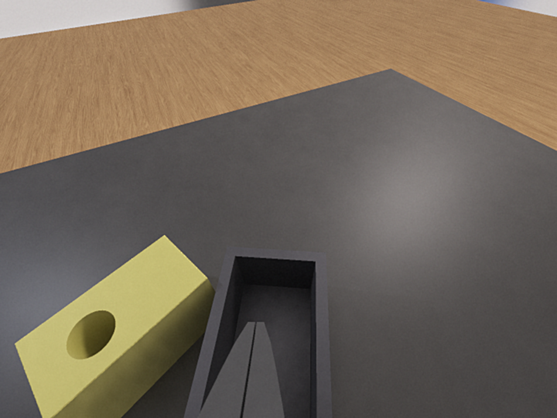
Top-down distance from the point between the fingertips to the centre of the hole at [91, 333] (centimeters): 11 centimeters
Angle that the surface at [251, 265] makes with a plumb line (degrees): 0 deg
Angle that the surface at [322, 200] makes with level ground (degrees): 0 deg
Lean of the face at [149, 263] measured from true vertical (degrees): 90 deg
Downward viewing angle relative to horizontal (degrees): 50 deg
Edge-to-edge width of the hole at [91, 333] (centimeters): 3 centimeters
